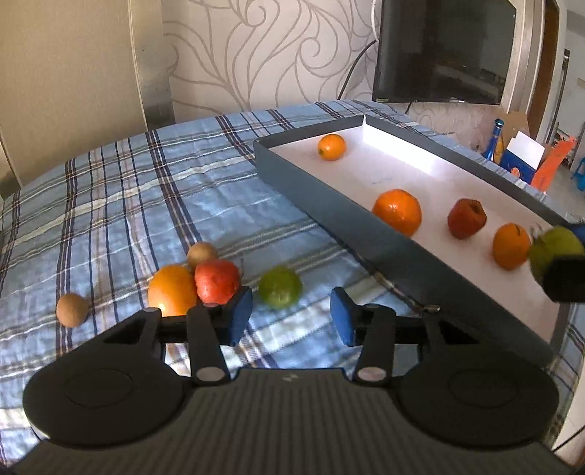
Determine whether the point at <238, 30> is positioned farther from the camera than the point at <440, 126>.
No

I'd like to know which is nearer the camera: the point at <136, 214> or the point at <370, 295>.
The point at <370, 295>

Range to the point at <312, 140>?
30.5 cm

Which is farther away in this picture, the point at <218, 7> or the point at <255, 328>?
The point at <218, 7>

